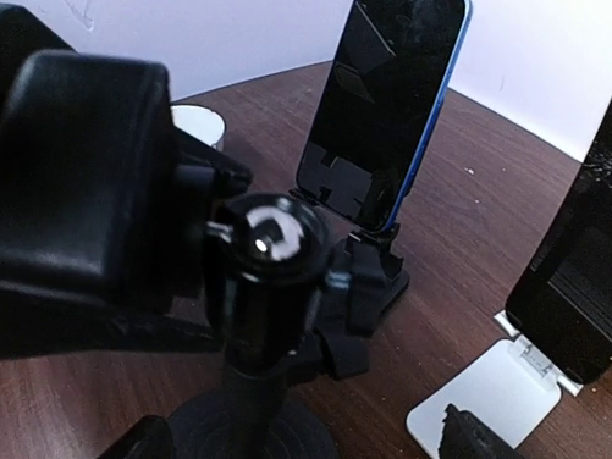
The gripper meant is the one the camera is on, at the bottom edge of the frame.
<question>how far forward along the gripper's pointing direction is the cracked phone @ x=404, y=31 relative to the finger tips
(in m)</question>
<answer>Still 0.165 m.</answer>
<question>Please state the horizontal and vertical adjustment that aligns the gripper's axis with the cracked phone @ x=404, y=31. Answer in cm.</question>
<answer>It's 5.4 cm to the right and 9.7 cm up in the gripper's frame.</answer>
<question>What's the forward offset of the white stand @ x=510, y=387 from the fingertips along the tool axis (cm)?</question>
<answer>About 11.7 cm, forward only.</answer>
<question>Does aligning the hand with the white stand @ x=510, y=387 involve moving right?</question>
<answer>yep</answer>
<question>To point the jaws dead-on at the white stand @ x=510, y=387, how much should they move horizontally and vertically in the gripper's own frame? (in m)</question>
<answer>To center the white stand @ x=510, y=387 on the tool axis, the gripper moves 0.144 m to the right and 0.121 m down.</answer>
